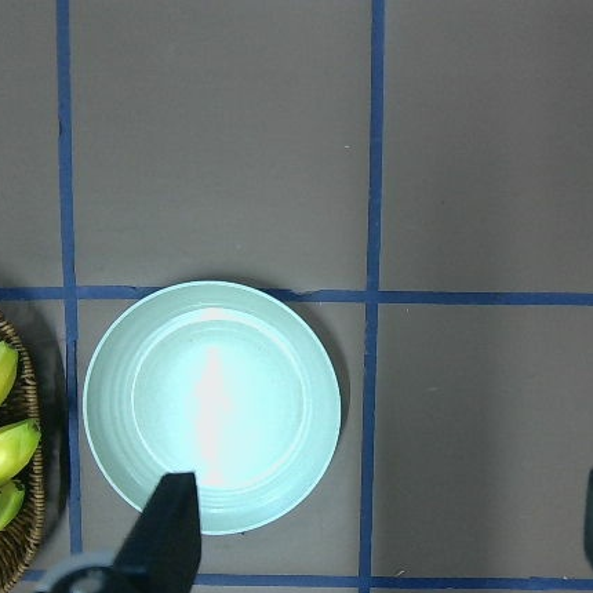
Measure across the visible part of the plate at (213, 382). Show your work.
Actual size ≈ 19.8 cm
Opposite edges: (92, 362), (333, 447)
Apparent size = √((333 - 92)² + (447 - 362)²) = 256 px
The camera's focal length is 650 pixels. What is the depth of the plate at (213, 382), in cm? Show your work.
Depth = focal length × actual size / apparent size = 650 × 19.8 / 256 = 50.3 cm
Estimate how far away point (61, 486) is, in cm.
52.9
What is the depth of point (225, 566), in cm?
53.5
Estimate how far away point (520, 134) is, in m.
0.497
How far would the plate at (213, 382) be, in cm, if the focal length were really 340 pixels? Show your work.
Depth = focal length × actual size / apparent size = 340 × 19.8 / 256 = 26.3 cm
